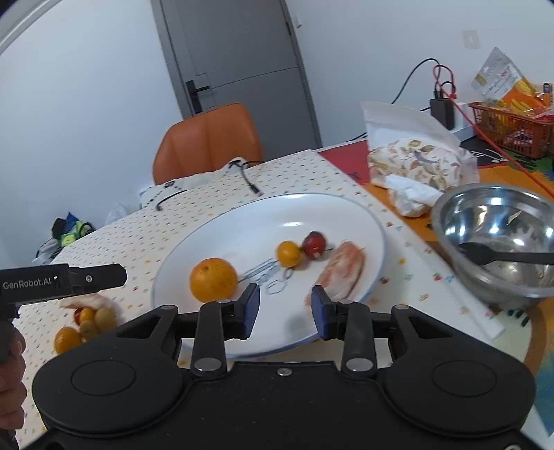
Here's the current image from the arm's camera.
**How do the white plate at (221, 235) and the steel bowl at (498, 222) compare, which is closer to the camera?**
steel bowl

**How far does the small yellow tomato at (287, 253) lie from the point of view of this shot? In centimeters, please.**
22.9

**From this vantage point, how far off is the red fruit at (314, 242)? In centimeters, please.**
23.1

